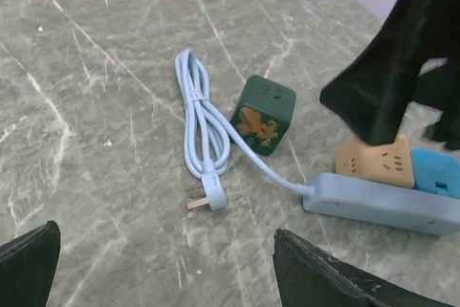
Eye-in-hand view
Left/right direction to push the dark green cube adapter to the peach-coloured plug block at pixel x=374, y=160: right.
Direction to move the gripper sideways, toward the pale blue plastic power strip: right.
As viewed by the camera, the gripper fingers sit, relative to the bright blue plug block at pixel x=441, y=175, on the left.
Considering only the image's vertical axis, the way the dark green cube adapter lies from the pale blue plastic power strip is up.
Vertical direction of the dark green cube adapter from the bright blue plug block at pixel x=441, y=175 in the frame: up
